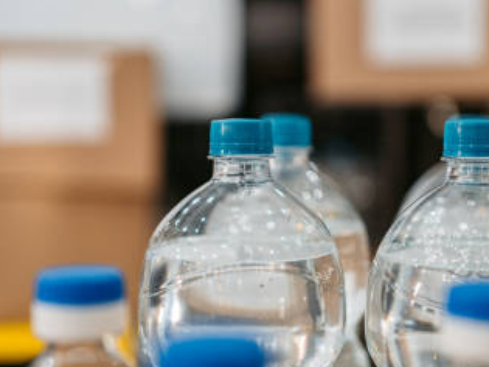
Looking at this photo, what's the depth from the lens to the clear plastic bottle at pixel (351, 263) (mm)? 646
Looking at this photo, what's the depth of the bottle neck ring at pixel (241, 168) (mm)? 556
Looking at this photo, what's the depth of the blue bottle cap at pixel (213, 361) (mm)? 392
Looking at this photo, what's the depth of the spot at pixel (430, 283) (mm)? 557
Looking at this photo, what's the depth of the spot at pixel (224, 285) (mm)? 571
